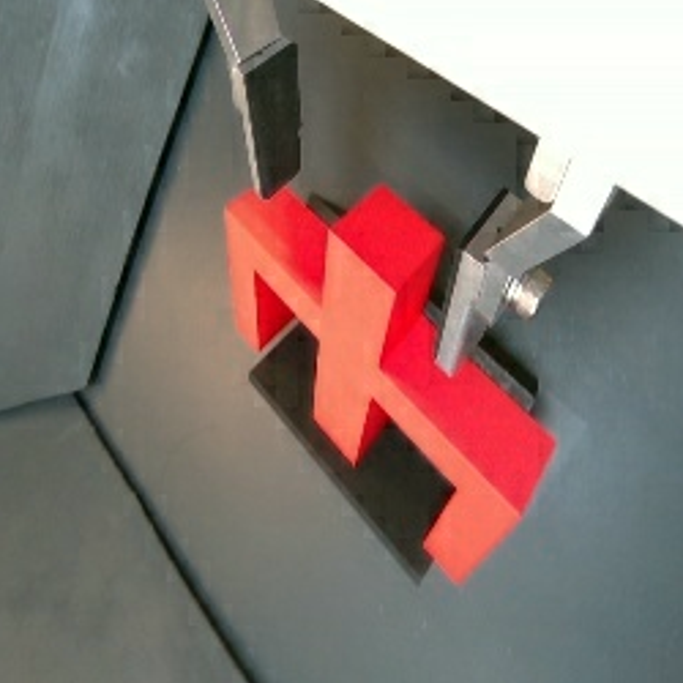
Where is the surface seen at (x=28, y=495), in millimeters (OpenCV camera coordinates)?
(-245, 91, 326)

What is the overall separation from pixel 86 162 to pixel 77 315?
91 mm

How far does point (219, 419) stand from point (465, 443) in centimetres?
19.4

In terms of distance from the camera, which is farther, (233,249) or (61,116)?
(61,116)

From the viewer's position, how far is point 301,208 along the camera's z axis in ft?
0.66

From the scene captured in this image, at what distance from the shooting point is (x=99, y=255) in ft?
1.03

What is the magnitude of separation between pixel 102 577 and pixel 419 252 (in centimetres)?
29.9

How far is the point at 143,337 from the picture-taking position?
329mm

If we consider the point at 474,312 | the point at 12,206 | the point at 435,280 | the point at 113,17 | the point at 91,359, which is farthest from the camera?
the point at 91,359

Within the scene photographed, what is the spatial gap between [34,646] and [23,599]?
27 millimetres

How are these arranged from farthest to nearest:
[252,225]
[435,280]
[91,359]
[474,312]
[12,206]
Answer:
[91,359] → [12,206] → [435,280] → [252,225] → [474,312]

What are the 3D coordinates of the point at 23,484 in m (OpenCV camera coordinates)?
(-0.251, 0.085, 0.329)

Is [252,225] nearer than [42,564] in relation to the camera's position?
Yes

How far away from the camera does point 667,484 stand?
18.6 centimetres

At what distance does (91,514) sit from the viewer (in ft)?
1.06

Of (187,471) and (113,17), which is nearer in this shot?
(113,17)

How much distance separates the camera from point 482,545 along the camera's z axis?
167 millimetres

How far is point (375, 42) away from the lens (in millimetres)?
236

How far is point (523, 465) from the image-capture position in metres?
0.15

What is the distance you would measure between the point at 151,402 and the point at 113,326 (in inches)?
2.45

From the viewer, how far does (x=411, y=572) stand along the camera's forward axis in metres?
0.20

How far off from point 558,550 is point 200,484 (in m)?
0.23

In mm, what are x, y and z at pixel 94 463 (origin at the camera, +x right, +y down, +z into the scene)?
(-201, 74, 341)
